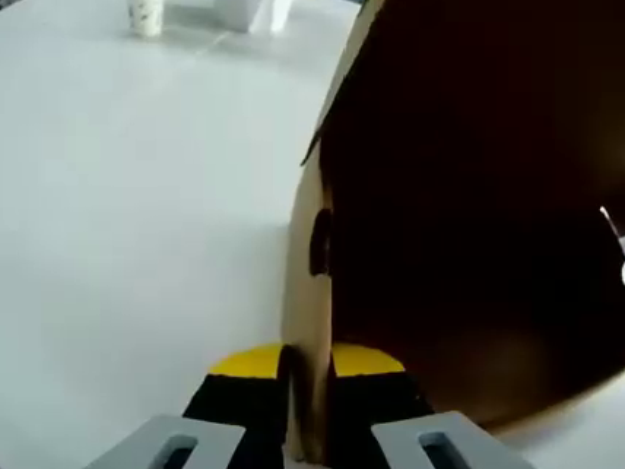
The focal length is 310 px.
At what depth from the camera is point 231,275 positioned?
0.624ft

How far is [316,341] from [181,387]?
9.9cm

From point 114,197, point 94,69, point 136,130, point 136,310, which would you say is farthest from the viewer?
point 94,69

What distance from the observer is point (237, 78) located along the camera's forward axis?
331 millimetres

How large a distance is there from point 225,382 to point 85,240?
16.3cm

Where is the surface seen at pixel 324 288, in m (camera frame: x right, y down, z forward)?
(0.004, 0.019, 0.106)

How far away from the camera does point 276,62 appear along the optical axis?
378 millimetres

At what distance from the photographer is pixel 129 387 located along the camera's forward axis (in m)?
0.133

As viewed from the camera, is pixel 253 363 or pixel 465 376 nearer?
pixel 253 363

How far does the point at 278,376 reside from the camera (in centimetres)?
9.1

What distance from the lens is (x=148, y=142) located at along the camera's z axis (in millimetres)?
238

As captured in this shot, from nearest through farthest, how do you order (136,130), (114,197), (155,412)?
(155,412) → (114,197) → (136,130)

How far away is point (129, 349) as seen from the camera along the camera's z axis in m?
0.145

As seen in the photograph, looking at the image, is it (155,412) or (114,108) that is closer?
(155,412)

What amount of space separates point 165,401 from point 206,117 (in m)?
0.248

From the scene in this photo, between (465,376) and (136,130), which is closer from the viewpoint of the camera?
(465,376)

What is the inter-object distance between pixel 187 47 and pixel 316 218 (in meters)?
0.401

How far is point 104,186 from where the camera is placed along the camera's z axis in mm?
201

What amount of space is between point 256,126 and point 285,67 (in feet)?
0.491

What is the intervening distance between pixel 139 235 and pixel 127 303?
1.95 inches

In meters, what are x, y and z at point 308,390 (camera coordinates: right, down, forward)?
(-0.001, 0.052, 0.093)

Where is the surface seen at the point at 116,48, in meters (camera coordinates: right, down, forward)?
(-0.298, -0.271, 0.332)

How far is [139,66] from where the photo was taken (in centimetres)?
31.0
